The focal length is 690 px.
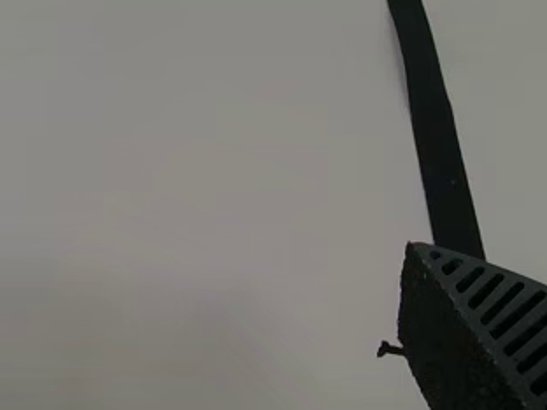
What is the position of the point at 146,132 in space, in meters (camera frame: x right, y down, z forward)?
(-0.073, -0.041, 0.396)

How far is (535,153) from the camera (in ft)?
1.319

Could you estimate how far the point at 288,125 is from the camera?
16.01 inches

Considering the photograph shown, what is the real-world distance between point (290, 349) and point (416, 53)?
23.6 cm

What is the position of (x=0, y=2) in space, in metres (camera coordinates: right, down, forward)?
(-0.188, -0.139, 0.475)

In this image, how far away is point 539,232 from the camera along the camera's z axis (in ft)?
1.188

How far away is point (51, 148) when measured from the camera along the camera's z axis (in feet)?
1.258

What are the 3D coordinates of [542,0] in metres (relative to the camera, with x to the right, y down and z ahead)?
(0.186, -0.140, 0.509)

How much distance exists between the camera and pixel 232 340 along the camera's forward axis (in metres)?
0.307

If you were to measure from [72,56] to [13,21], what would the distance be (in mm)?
60

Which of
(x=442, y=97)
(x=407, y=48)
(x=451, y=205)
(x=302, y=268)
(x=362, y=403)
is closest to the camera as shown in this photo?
(x=362, y=403)

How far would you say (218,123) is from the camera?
15.93 inches

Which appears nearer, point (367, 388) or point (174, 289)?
point (367, 388)

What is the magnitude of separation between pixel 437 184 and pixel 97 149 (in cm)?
18.7

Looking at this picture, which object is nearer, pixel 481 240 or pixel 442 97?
pixel 481 240

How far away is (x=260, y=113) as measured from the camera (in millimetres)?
413

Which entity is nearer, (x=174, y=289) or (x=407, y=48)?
(x=174, y=289)

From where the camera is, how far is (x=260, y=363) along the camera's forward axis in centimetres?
30.0

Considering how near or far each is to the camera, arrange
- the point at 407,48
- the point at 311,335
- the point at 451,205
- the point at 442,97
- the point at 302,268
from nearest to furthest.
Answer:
the point at 311,335, the point at 302,268, the point at 451,205, the point at 442,97, the point at 407,48

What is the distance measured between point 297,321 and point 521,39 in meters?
0.272

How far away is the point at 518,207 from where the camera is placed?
0.373m

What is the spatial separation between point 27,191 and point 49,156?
0.028m

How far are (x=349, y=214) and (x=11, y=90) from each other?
0.218 m
